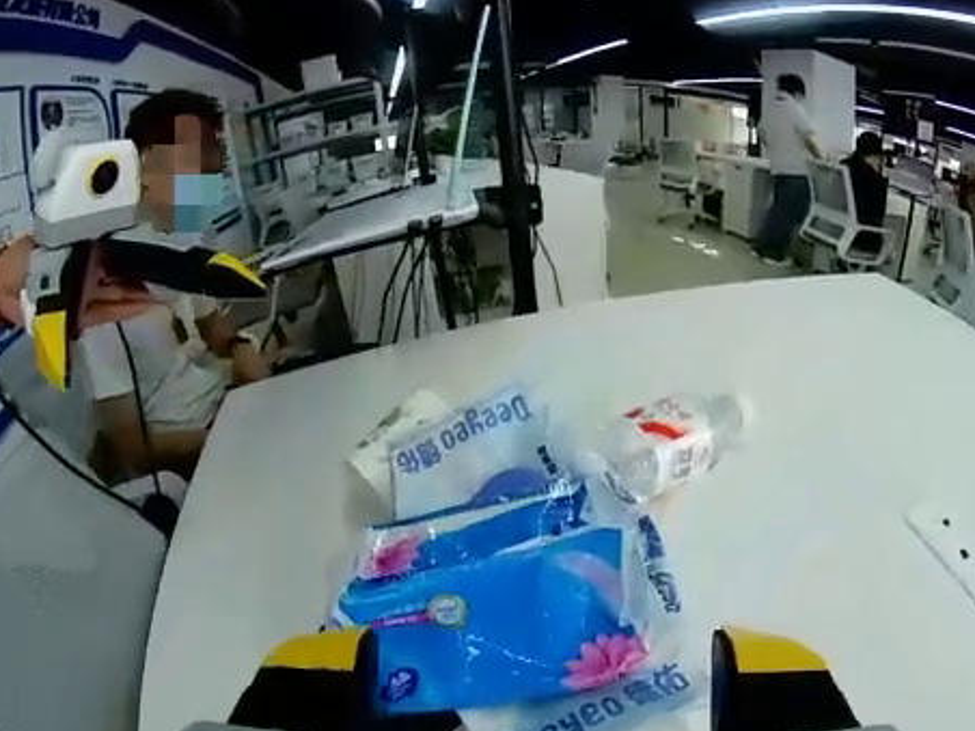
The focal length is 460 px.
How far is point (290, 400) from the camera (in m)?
0.46
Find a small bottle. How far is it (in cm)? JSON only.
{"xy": [667, 443], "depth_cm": 28.1}
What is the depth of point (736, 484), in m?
0.32
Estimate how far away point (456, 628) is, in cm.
18.7
